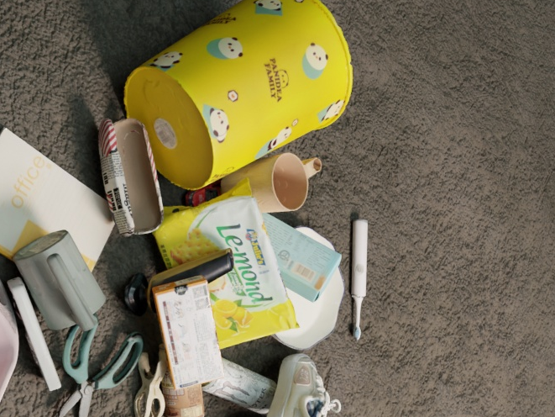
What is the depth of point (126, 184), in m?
1.01
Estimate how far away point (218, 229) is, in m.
1.11
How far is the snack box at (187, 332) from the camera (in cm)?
107.3
